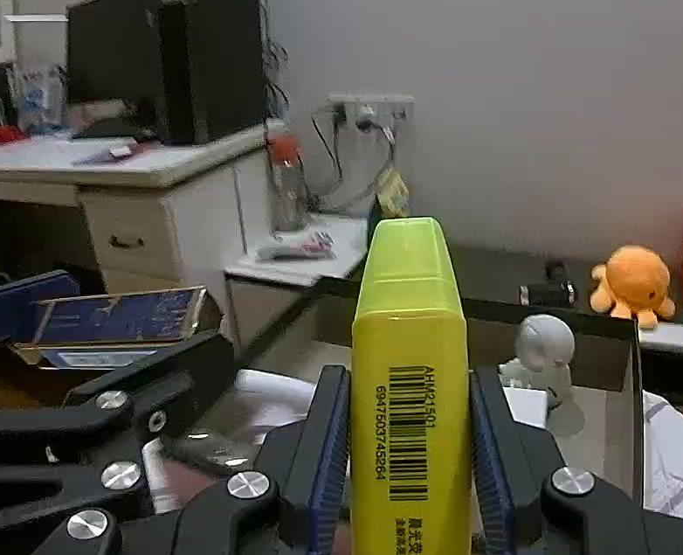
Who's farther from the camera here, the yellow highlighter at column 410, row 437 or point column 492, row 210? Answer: point column 492, row 210
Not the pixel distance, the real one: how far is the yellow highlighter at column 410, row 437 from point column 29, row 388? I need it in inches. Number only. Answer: 72.4
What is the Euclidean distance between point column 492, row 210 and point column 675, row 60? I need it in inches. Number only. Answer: 23.9
